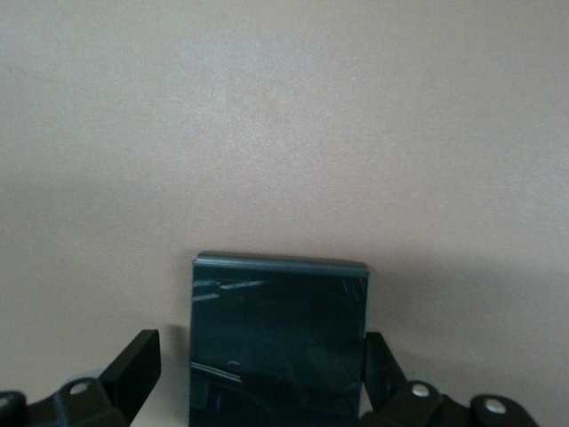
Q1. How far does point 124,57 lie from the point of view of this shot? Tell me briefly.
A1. 6.2 in, roughly.

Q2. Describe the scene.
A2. A dark, glossy rectangular object sits at the bottom of the view, between two black gripper fingers with silver screws. Behind it is a plain beige surface with soft shadows and a faint sheen.

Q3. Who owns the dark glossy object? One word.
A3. Unknown

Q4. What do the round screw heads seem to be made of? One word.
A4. Metal

